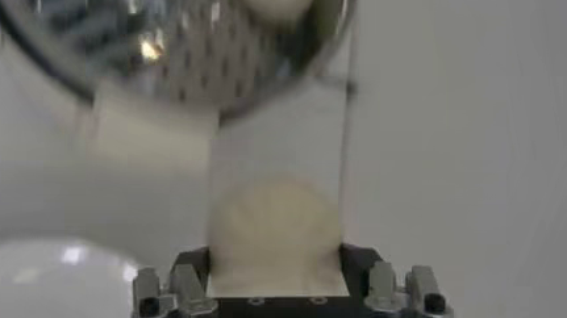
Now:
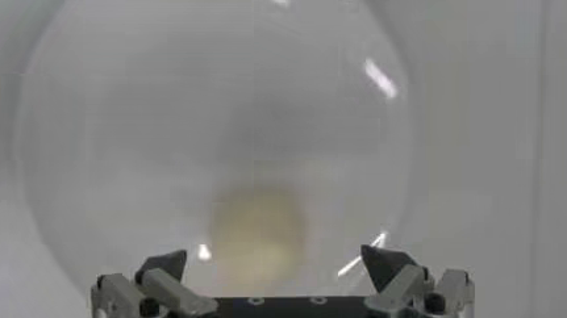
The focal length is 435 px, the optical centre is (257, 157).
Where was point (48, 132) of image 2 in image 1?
out of view
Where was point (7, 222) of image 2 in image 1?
out of view
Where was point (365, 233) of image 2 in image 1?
out of view
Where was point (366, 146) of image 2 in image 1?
out of view
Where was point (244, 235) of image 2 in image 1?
out of view
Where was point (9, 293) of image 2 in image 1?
out of view
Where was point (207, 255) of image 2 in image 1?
out of view
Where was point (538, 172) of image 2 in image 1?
out of view
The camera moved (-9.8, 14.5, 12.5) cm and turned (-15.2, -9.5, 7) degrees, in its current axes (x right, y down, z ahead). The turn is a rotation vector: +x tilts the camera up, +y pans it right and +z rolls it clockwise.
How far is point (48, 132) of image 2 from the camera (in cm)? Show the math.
Same point in image 1: out of view, so can't triangulate
Estimated depth ~ 29.7 cm
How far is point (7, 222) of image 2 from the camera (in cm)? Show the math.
Same point in image 1: out of view, so can't triangulate
Estimated depth ~ 30.4 cm
